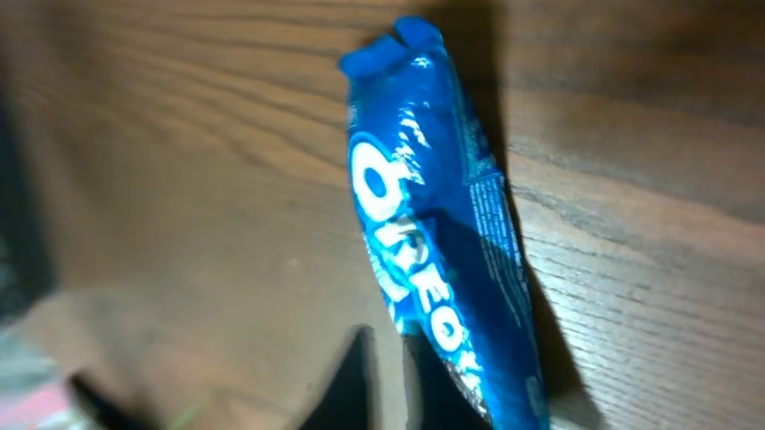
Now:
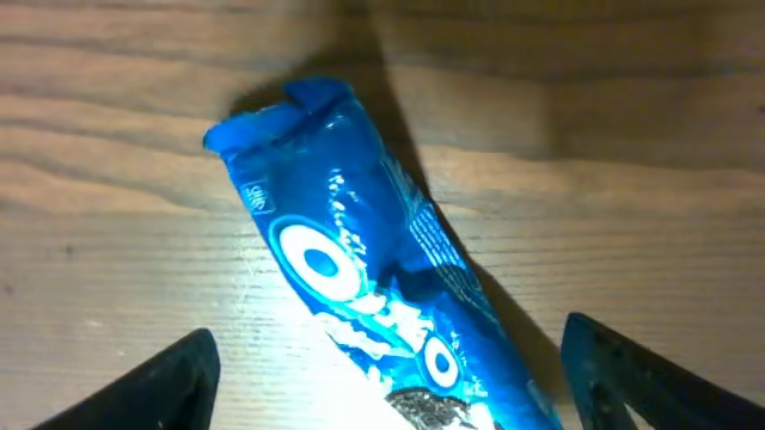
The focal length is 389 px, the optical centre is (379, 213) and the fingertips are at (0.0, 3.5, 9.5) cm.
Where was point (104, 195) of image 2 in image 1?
[321, 169]
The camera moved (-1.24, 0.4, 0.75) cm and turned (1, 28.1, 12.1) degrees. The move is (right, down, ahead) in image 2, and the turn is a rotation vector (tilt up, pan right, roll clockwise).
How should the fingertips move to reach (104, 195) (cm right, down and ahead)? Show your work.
Match in image 1: (321, 169)
Lens distortion: small, but there's too little parallax to triangulate reliably
Depth by eye: about 14.7 cm
Right of the camera = (x - centre x) * depth / focal length = (104 - 379) * 14.7 / 389 = -10.4 cm
Down from the camera = (y - centre y) * depth / focal length = (195 - 213) * 14.7 / 389 = -0.7 cm
From the fingertips = (right, down, depth) - fingertips = (-10.4, -0.7, 14.7) - (0.0, 3.5, 9.5) = (-10.4, -4.2, 5.2) cm
Would the fingertips close on that exact spot? no
